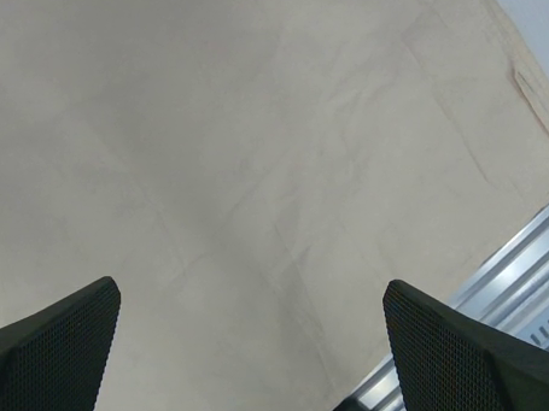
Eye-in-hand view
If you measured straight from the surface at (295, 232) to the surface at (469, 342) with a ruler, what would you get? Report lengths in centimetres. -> ~27.8 centimetres
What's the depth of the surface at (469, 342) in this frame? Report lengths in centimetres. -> ~9.5 centimetres
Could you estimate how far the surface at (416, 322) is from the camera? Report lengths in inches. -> ~4.8 inches
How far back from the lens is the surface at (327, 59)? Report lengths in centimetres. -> ~34.1 centimetres
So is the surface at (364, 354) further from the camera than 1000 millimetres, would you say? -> no
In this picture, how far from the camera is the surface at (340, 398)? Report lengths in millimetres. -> ~429 millimetres
